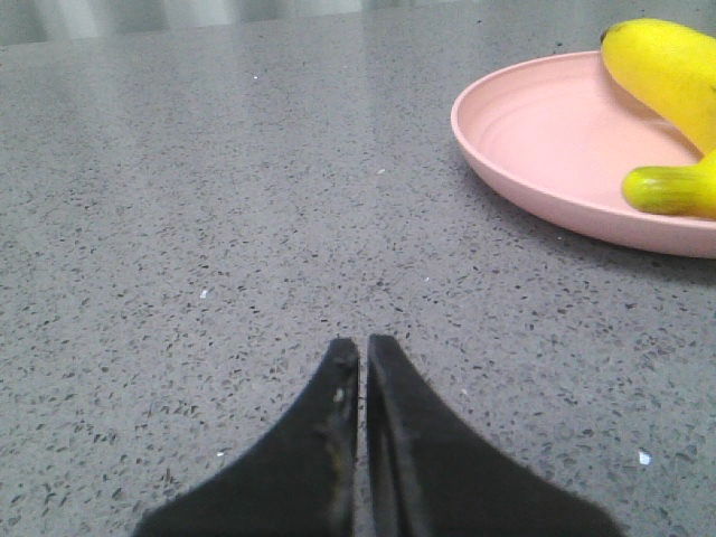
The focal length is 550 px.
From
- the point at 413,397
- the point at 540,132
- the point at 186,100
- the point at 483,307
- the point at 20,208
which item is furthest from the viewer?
the point at 186,100

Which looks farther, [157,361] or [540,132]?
[540,132]

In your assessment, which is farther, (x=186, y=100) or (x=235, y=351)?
(x=186, y=100)

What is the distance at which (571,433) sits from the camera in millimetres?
155

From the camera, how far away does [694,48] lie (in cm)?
26.4

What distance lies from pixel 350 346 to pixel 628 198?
0.430 feet

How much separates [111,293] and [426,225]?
5.27 inches

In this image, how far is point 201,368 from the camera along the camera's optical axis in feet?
0.599

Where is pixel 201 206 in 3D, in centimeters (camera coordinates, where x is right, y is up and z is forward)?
(-7.8, 2.0, 27.4)

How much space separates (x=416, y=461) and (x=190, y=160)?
0.284m

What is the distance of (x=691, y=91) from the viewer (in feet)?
0.838

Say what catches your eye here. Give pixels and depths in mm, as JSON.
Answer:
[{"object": "plate", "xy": [537, 133], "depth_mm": 308}]

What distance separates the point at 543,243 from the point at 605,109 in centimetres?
14.3

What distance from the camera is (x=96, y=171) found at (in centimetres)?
31.3

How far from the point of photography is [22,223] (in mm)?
270

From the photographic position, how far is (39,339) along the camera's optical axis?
19.9cm

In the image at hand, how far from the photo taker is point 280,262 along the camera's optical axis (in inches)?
9.07

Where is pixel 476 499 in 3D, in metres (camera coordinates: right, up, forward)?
(0.012, -0.026, 0.057)
